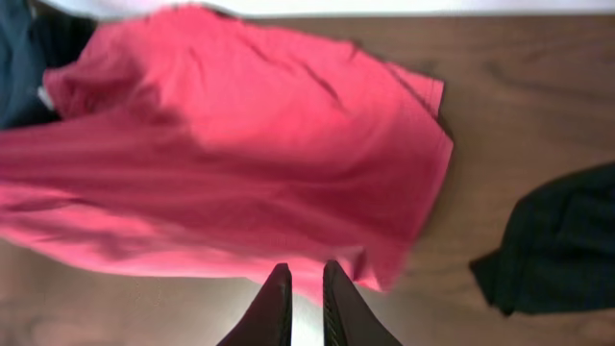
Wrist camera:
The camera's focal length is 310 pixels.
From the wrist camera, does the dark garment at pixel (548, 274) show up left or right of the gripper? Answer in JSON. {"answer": "right"}
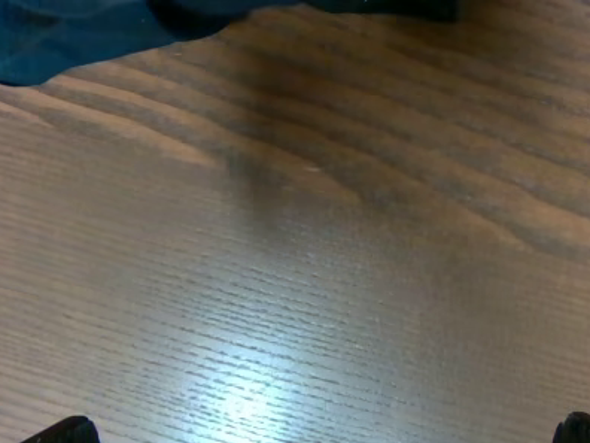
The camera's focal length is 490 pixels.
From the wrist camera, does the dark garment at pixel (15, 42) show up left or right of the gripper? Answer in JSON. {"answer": "left"}
